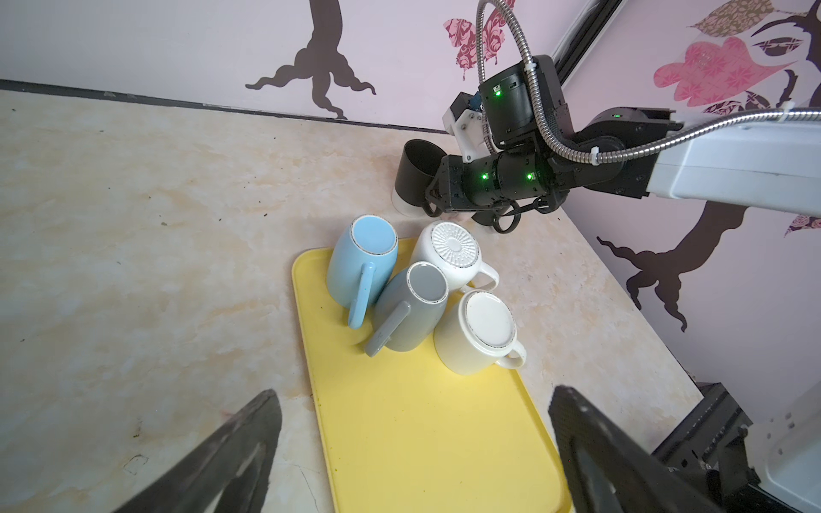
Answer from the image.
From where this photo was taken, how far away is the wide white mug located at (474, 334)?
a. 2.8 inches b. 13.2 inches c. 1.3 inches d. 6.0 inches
b
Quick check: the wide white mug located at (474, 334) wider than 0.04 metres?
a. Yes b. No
a
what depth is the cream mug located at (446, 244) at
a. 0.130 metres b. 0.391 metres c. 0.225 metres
b
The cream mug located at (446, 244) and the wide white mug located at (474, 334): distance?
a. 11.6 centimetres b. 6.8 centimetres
a
